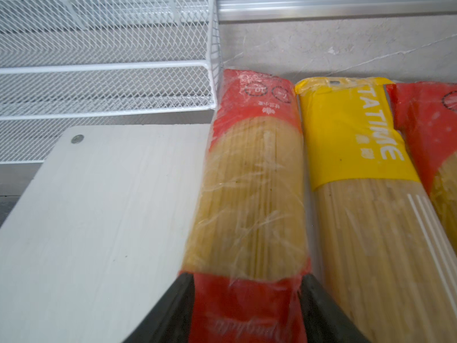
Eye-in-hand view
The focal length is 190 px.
Operator: If the red pack at pixel (x=444, y=115) rolls and bumps the yellow pack at pixel (x=354, y=143), does the yellow pack at pixel (x=354, y=143) get pushed right or left as the camera sees it?
Robot: left
Operator: Which side of the yellow pack at pixel (x=354, y=143) do I put my fingers on to slide it closer to the gripper, right or left, in the camera view?
Robot: right
Operator: Which side of the red pack at pixel (x=444, y=115) is its near side to the gripper, left or right, as the camera sees it?
Robot: left
